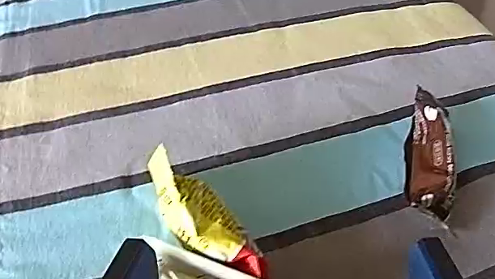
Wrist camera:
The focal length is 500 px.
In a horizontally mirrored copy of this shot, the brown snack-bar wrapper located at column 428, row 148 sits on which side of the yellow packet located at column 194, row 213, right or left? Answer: left
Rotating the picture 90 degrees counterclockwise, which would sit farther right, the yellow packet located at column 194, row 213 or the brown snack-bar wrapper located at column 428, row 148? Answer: the yellow packet
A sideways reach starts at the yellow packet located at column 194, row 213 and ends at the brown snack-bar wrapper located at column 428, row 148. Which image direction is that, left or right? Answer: right
